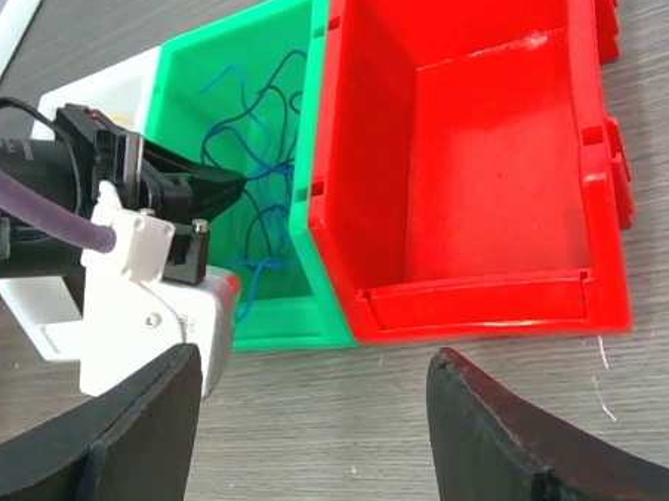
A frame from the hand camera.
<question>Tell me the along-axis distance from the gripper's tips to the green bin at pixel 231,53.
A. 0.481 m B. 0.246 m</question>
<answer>B. 0.246 m</answer>
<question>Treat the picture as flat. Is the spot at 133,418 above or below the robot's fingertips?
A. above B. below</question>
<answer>B. below</answer>
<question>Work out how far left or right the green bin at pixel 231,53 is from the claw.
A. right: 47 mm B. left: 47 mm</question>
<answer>B. left: 47 mm</answer>
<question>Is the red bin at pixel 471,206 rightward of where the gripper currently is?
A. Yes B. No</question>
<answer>A. Yes</answer>
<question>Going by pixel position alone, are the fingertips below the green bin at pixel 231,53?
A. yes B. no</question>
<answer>A. yes</answer>
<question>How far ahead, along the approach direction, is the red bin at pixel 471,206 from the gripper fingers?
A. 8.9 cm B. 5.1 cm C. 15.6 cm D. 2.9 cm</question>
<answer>C. 15.6 cm</answer>
